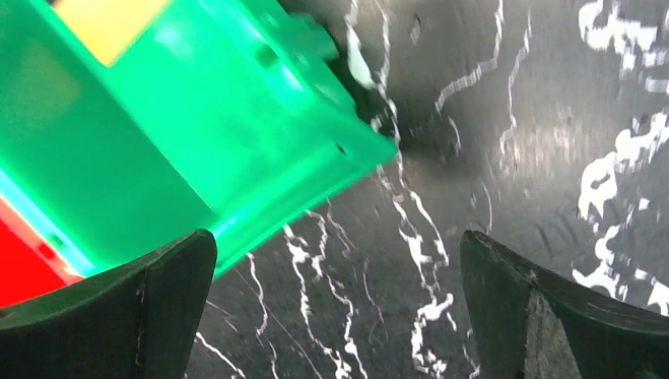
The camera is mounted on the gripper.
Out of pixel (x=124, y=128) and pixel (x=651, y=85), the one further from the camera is pixel (x=124, y=128).
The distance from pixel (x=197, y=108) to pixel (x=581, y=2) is 17.4 centimeters.
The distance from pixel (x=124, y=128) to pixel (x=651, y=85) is 23.6 centimeters.
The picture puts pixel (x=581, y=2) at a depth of 17.2 centimeters.
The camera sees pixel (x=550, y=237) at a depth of 21.2 centimeters.
